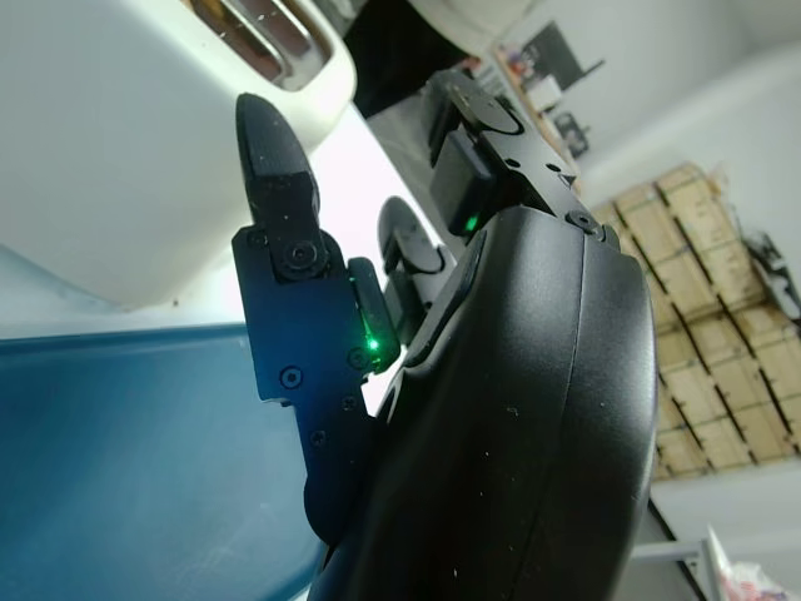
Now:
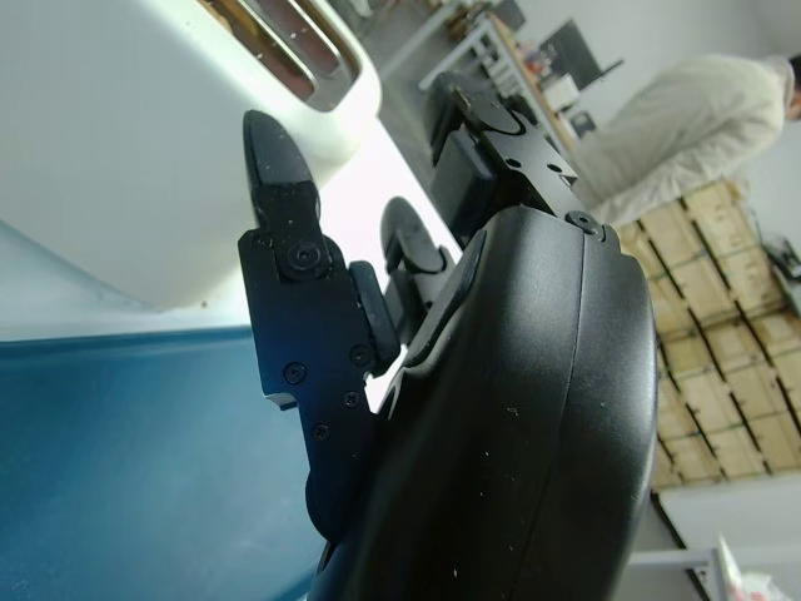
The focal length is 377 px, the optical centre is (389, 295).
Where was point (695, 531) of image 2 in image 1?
[684, 523]
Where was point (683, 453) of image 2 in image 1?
[671, 446]
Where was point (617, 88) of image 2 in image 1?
[599, 88]
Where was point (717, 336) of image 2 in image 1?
[701, 330]
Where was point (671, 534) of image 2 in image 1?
[661, 526]
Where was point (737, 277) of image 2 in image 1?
[719, 271]
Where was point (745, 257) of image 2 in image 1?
[726, 251]
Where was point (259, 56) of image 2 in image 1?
[223, 36]
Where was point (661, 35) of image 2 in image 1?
[640, 35]
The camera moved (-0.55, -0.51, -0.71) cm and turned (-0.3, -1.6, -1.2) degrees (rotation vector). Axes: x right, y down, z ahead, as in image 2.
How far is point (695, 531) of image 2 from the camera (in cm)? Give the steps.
Match in image 1: (684, 523)
Lens distortion: small
Without the rotation = (684, 523) rotated by (0.3, 1.6, 1.2) degrees = (695, 532)
Shift in y = 532 - 531 = 1 px, too small to triangulate
Depth by eye: about 285.0 cm
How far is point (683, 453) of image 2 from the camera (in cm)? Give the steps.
Match in image 1: (671, 446)
Lens distortion: small
Without the rotation = (671, 446) rotated by (0.3, 1.6, 1.2) degrees = (684, 453)
Shift in x = 684 - 683 = 1 px, too small to triangulate
Depth by eye: about 282.7 cm
